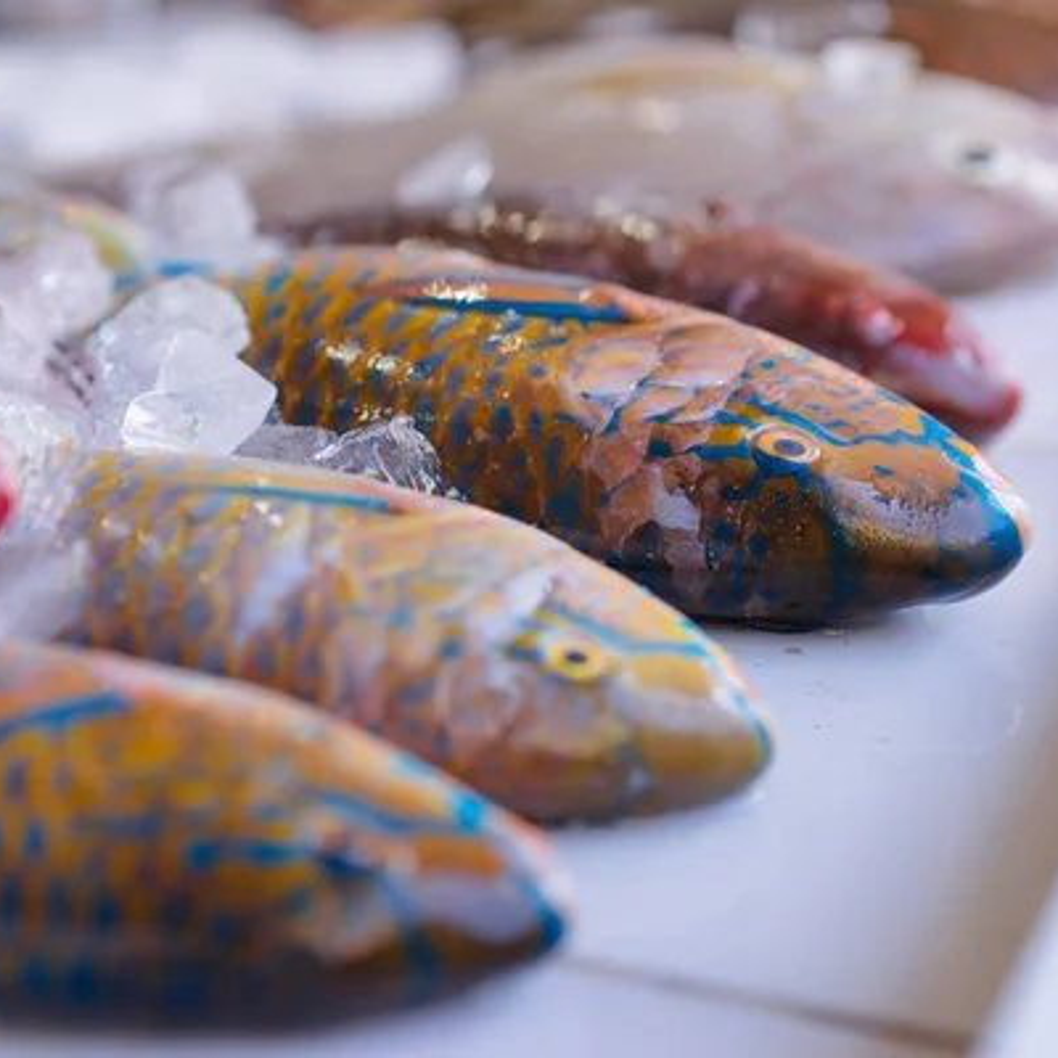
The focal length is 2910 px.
Measured from the camera, the pale grey fish at (755,149) is 37 inches away.
The depth of the dark maroon fish at (726,286) is 31 inches.
The distance from the camera to the point at (995,1) is 47 inches.
Between the point at (995,133) and the point at (1051,80), the one that comes first in depth is the point at (995,133).
The point at (792,427) sits 26 inches from the camera.
The segment joining the pale grey fish at (755,149) and the dark maroon fish at (726,286) has a length of 7 inches.
